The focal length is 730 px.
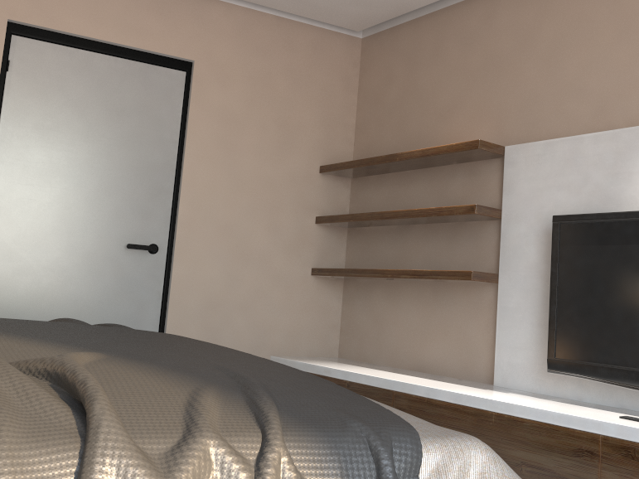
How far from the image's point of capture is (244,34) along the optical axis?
448 centimetres

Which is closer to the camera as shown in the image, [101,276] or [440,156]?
[440,156]

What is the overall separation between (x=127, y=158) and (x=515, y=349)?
2.37 m

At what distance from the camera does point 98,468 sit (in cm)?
81

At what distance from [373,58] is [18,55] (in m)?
2.10

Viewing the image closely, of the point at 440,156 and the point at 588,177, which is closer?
the point at 588,177

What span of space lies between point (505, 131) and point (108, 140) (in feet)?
7.22

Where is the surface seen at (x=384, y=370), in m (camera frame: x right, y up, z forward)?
(0.35, -0.71, 3.99)

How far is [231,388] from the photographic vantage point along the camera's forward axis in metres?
1.12

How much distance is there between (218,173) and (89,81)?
34.5 inches

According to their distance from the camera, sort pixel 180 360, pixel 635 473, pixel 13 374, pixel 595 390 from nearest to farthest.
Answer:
pixel 13 374 → pixel 180 360 → pixel 635 473 → pixel 595 390

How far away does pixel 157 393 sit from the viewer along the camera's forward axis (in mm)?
1032

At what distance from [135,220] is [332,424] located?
3.40 m

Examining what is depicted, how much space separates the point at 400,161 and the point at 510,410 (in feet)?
5.25

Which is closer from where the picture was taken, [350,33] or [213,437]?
[213,437]

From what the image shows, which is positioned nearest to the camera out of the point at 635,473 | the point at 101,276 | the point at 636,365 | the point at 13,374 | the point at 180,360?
the point at 13,374

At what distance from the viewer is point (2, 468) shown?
31.1 inches

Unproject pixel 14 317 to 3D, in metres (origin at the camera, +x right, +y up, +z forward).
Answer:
(-1.58, -0.40, 3.95)

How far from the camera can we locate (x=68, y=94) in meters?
4.09

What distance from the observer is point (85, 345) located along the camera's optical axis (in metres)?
1.42

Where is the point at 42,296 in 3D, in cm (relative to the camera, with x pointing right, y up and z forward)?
(-146, -30, 400)

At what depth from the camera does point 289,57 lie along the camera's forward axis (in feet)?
15.1

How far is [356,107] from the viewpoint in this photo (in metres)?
4.80
